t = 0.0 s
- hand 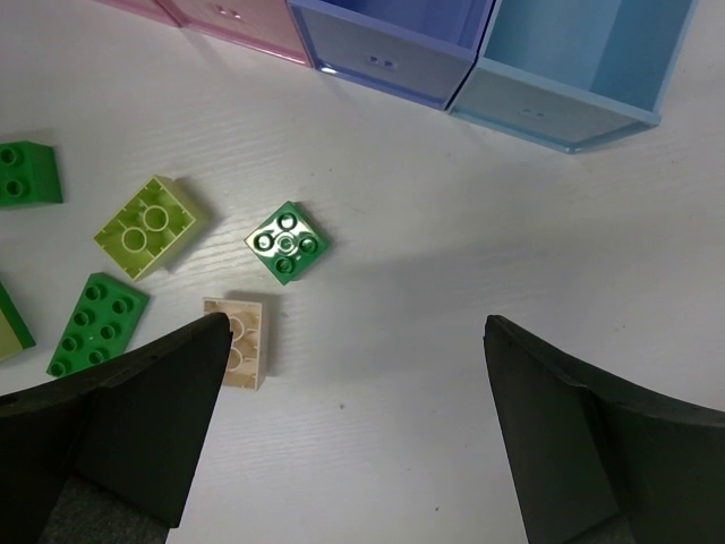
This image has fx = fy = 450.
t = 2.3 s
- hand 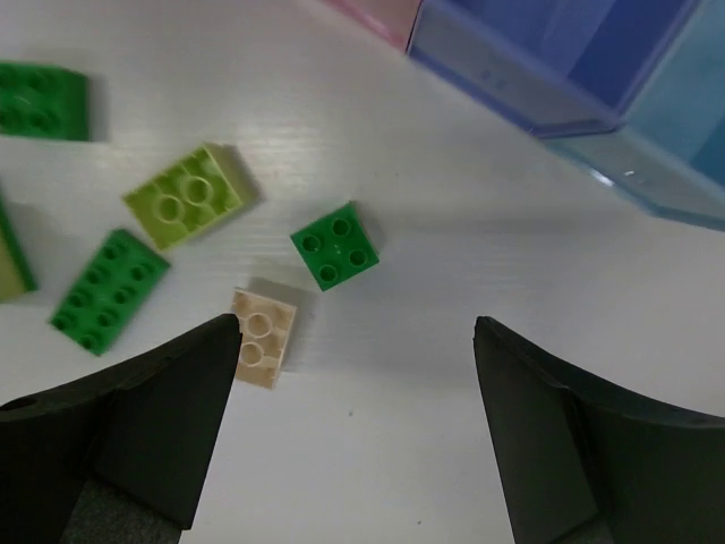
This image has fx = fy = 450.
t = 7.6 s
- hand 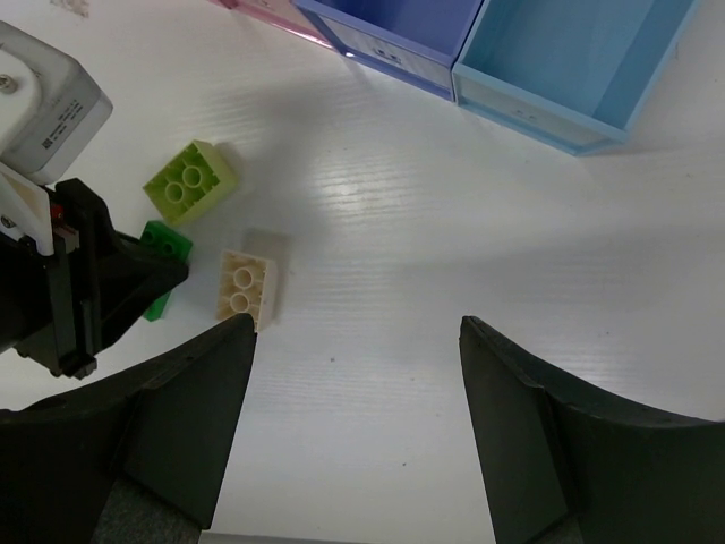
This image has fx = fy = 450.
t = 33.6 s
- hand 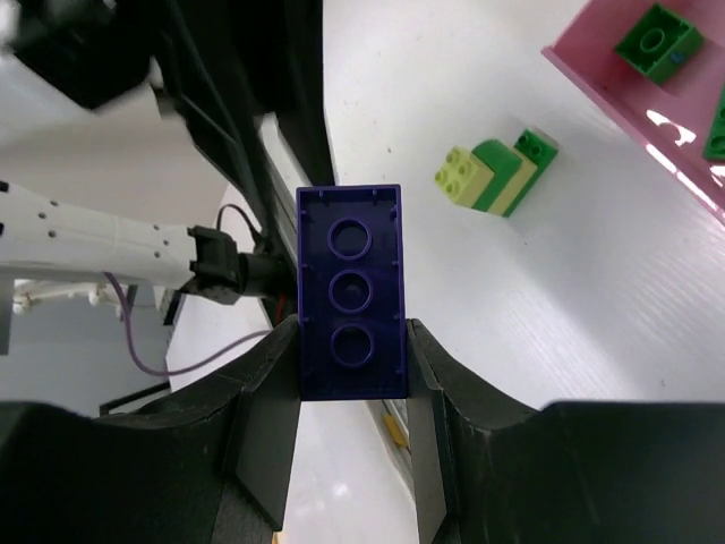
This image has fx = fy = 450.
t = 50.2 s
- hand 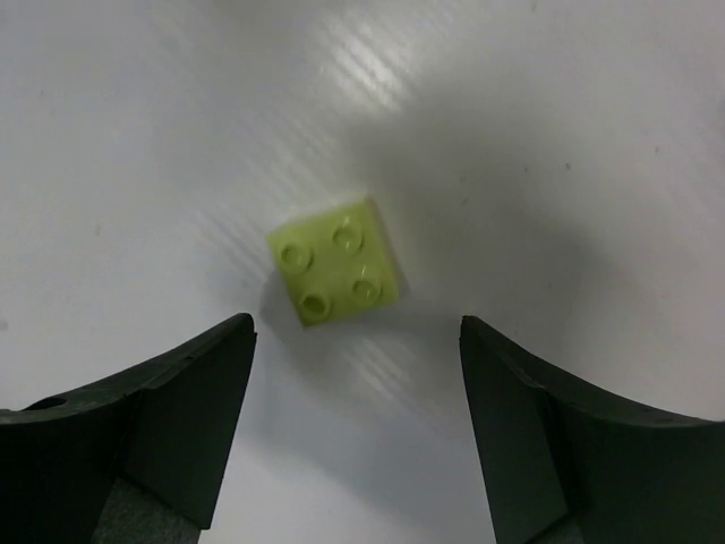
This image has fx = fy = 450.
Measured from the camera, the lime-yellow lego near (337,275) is 0.131 m away.
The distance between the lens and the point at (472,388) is 0.132 m.
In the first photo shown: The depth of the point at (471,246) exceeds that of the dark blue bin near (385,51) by 0.061 m.
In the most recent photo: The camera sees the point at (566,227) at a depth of 0.140 m.
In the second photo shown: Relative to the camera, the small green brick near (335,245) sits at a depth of 0.207 m.
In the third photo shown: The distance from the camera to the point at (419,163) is 0.260 m.
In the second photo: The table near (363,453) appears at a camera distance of 0.256 m.
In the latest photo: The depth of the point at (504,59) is 0.127 m.
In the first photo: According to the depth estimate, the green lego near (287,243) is 0.229 m from the camera.
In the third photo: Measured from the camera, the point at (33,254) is 0.172 m away.
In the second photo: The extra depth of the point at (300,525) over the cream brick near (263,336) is 0.051 m.
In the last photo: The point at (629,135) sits 0.130 m from the camera.
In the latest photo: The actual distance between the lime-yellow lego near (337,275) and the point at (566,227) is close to 0.074 m.
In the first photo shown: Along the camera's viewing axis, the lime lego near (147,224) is 0.225 m out.
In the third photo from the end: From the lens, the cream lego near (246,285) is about 0.274 m away.
